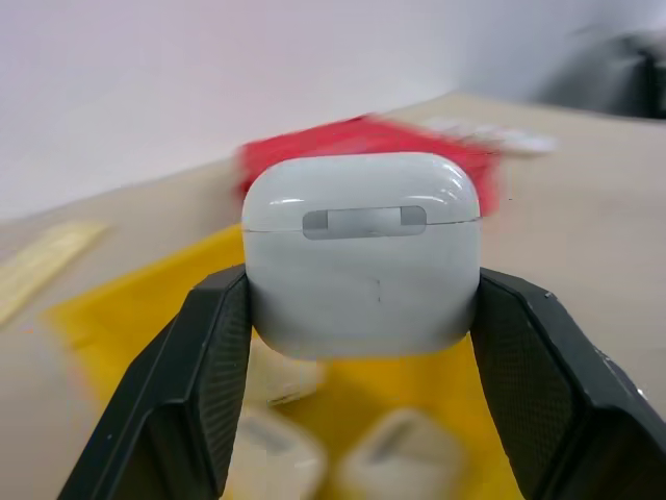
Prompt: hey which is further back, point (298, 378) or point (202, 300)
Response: Point (298, 378)

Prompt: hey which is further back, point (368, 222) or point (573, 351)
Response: Point (368, 222)

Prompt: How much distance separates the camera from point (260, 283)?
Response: 88 millimetres

